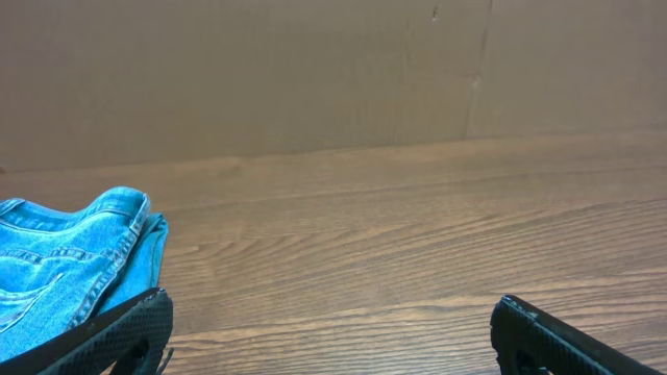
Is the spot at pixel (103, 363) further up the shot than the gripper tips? no
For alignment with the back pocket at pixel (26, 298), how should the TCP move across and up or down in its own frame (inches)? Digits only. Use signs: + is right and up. -10, -5
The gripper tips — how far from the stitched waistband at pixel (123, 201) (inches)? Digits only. 13
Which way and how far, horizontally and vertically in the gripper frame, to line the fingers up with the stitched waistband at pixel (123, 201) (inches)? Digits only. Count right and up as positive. -9, -4
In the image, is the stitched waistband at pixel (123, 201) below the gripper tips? no
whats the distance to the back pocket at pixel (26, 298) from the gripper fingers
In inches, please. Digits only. 12
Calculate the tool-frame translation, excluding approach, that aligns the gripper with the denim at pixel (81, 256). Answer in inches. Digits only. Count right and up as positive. -9, -5
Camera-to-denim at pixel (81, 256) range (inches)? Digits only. 12
